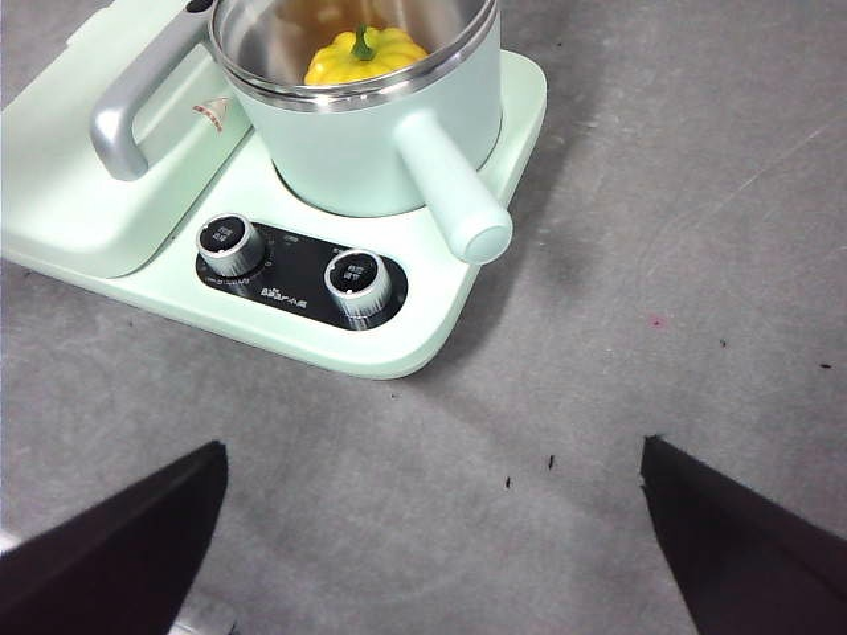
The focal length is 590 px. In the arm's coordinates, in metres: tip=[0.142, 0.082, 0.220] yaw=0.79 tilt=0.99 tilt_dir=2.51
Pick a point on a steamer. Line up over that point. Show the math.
Steamer: at (372, 147)
Going straight down, the gripper lands at: (519, 614)
Gap right in the image ~ -0.052 m
Gap up in the image ~ 0.202 m
Image right, in the arm's axes = (cos(yaw), sin(yaw)) = (cos(0.79), sin(0.79)) = (0.704, 0.710)
Image up, in the arm's axes = (-sin(yaw), cos(yaw)) = (-0.710, 0.704)
Move = gap right * image right + gap up * image up = -0.052 * (0.704, 0.710) + 0.202 * (-0.710, 0.704) = (-0.180, 0.105) m
Target = tip + move = (0.142, 0.082) + (-0.180, 0.105) = (-0.038, 0.187) m
Distance to move = sqrt((-0.180)**2 + 0.105**2) = 0.208 m
Lined up before moving (within 0.02 m)? 0.208 >= 0.02, so no
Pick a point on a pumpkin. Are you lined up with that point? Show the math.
Pumpkin: at (360, 56)
Going straight down, the gripper lands at: (519, 614)
Gap right in the image ~ -0.064 m
Gap up in the image ~ 0.285 m
Image right, in the arm's axes = (cos(yaw), sin(yaw)) = (cos(0.79), sin(0.79)) = (0.704, 0.710)
Image up, in the arm's axes = (-sin(yaw), cos(yaw)) = (-0.710, 0.704)
Move = gap right * image right + gap up * image up = -0.064 * (0.704, 0.710) + 0.285 * (-0.710, 0.704) = (-0.247, 0.155) m
Target = tip + move = (0.142, 0.082) + (-0.247, 0.155) = (-0.105, 0.237) m
Distance to move = sqrt((-0.247)**2 + 0.155**2) = 0.292 m
Lined up (within 0.02 m)? 0.292 >= 0.02, so no
